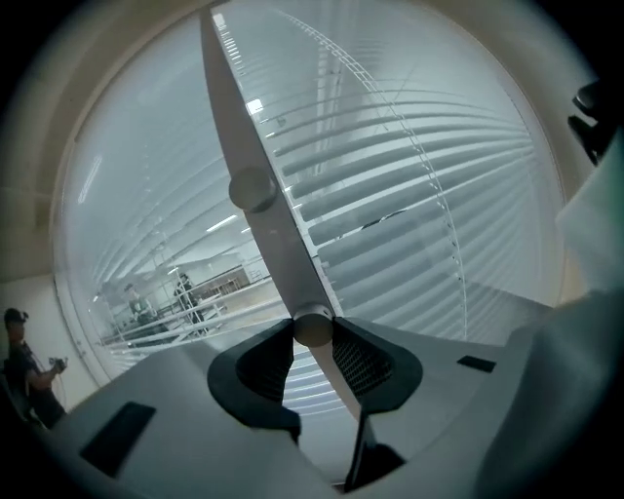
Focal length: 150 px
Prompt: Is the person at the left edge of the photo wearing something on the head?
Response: Yes, a dark cap.

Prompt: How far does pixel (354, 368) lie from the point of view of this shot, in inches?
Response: 2.7

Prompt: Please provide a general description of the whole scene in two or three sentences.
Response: A wide, rounded view shows dark gripper jaws in front of a long grey bar that bears two round knobs. Behind the bar are pale horizontal slats resembling window blinds, along with a glassy surface through which part of a room appears. A person stands at the lower left, holding a small dark object.

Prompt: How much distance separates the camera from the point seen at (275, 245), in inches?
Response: 4.1

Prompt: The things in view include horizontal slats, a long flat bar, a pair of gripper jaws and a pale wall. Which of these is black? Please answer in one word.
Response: Jaws

